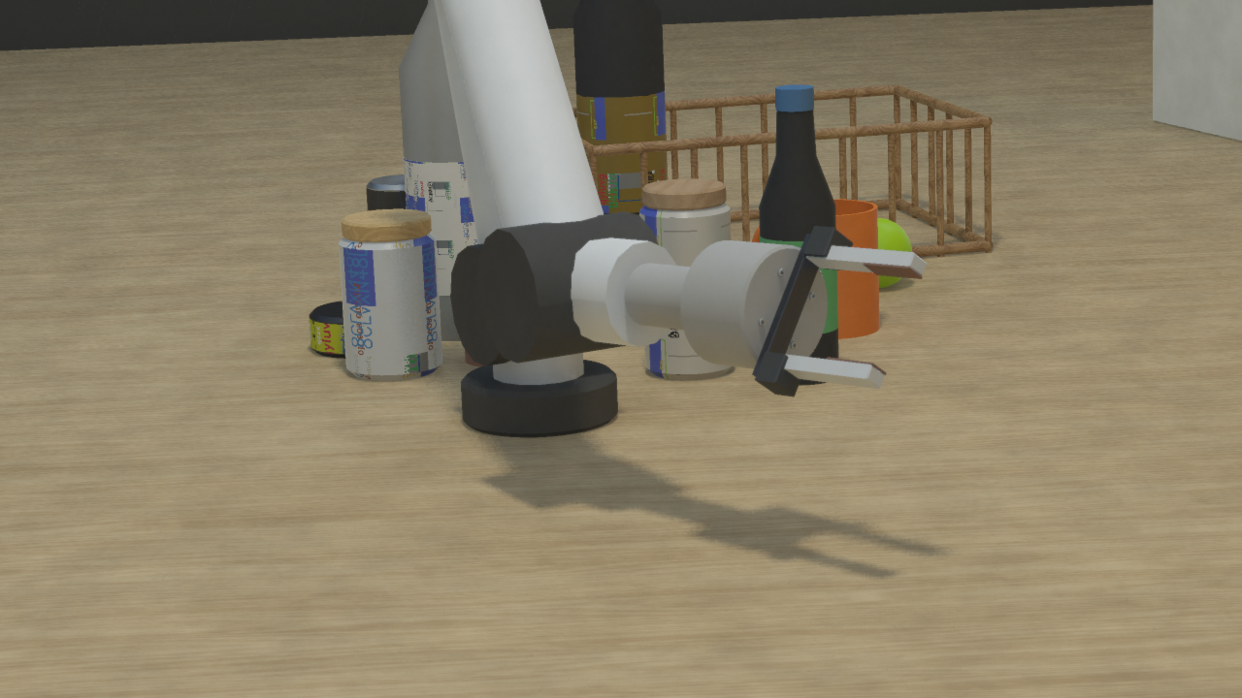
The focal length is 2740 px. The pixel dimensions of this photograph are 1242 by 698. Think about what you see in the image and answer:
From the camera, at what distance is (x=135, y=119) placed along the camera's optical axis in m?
3.81

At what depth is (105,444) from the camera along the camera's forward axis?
6.717 feet

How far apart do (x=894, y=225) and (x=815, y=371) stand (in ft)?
2.80

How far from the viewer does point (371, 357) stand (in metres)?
2.21

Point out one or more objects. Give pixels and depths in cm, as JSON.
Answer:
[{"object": "jar", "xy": [390, 295], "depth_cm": 219.2}]

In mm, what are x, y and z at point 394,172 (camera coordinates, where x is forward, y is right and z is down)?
(3267, -270, -211)

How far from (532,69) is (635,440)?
0.28 m

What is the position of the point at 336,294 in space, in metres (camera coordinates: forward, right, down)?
(2.565, -0.267, -0.051)

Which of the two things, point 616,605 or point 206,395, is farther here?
point 206,395

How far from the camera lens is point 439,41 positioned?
7.556 feet

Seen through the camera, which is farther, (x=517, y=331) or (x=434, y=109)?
(x=434, y=109)

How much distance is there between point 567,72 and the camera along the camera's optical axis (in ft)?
13.61

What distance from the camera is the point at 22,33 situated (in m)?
4.74

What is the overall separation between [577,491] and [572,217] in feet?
0.62

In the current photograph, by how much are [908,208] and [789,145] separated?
745 millimetres

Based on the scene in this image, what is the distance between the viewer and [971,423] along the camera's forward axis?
2011 mm

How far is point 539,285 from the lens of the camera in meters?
1.78

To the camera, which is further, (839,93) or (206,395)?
(839,93)
